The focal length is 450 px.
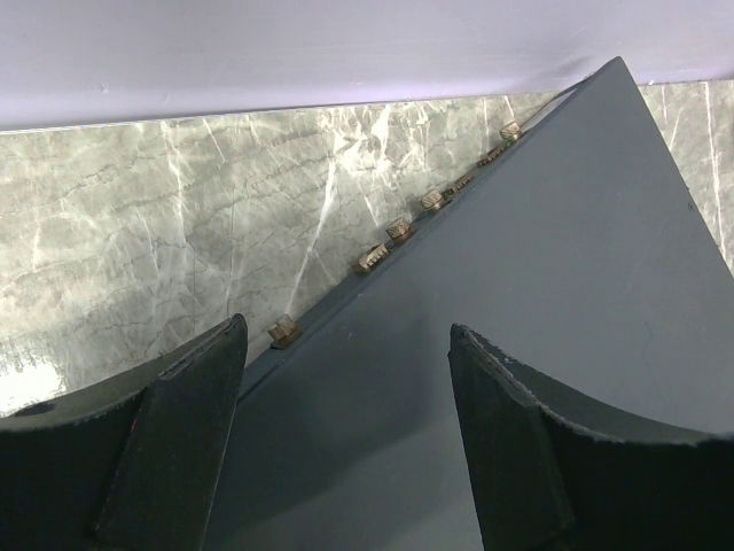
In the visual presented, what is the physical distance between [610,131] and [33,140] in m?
0.27

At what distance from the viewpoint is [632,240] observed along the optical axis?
240 millimetres

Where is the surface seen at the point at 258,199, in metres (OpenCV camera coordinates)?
(-0.046, -0.034, 0.193)

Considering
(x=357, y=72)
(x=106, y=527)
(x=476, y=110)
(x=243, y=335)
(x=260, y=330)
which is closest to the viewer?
(x=106, y=527)

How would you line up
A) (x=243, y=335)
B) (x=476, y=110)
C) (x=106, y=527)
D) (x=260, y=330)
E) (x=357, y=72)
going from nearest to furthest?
(x=106, y=527) → (x=243, y=335) → (x=260, y=330) → (x=357, y=72) → (x=476, y=110)

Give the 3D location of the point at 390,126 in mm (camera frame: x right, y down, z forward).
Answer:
(13, -77, 227)

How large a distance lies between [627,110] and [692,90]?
177 millimetres

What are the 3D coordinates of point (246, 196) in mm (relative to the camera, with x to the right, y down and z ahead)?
(-51, -35, 191)

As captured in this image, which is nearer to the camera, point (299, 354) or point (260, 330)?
point (299, 354)

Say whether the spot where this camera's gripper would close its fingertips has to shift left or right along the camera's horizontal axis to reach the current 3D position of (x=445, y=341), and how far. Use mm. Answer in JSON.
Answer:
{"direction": "right", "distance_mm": 38}

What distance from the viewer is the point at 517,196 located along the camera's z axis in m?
0.20

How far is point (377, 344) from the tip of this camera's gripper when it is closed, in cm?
2.0

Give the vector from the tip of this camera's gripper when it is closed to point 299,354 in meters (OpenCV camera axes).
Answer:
(-0.016, 0.008, 0.003)

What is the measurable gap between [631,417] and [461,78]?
21.7 cm

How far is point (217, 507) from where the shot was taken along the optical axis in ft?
0.45

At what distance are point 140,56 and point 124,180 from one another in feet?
0.15

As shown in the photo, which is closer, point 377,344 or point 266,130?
point 377,344

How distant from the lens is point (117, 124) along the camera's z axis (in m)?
0.17

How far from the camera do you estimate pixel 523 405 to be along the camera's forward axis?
0.08m

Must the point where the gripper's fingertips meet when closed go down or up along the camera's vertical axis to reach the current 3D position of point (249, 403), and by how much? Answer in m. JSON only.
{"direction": "down", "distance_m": 0.022}

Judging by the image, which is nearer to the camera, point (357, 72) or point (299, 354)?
point (299, 354)

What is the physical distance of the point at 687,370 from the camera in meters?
0.25

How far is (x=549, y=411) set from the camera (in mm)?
77

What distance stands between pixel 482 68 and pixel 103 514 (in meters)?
0.25

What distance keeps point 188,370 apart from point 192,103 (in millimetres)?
129

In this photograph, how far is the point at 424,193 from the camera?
233mm

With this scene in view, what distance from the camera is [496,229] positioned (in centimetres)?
19.6
